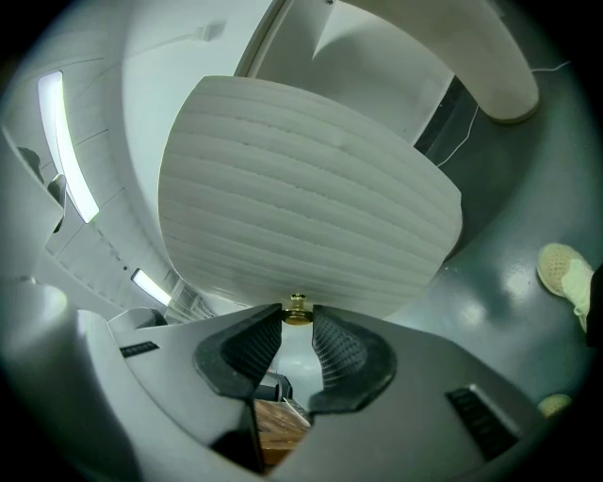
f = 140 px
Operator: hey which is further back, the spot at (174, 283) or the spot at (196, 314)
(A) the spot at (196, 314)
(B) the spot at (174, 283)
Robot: (A)
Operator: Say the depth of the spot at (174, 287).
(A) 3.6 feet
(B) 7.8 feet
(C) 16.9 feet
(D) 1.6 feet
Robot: (B)
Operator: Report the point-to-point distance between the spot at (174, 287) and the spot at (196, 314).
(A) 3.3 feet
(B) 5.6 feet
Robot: (B)
